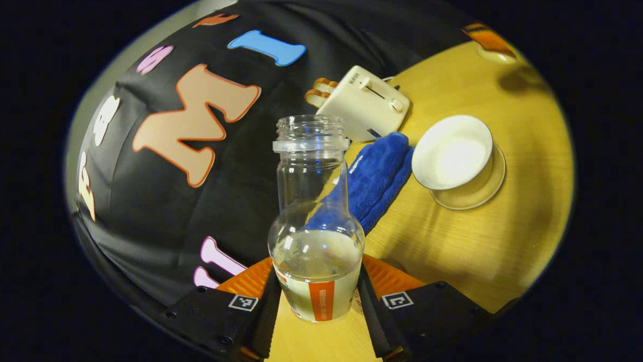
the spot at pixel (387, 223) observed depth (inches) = 8.5
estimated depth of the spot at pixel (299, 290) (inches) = 3.3
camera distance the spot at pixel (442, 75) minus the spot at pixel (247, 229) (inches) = -8.2
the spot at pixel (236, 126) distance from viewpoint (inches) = 16.1
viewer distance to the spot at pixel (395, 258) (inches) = 6.6
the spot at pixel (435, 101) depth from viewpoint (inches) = 9.9
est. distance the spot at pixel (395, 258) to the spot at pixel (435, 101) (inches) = 12.8
